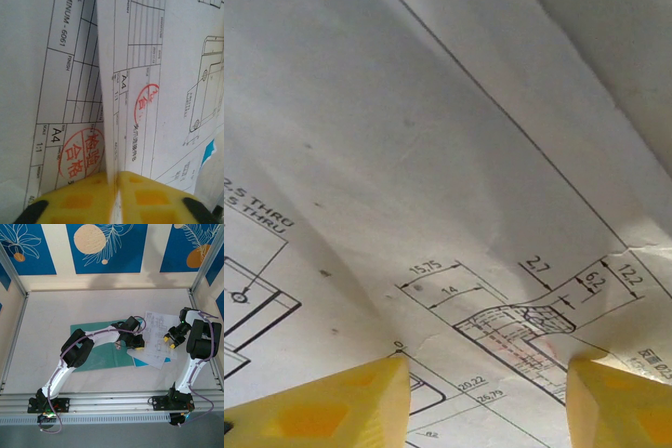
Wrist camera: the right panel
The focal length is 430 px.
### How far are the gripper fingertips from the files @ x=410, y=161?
5.6 centimeters

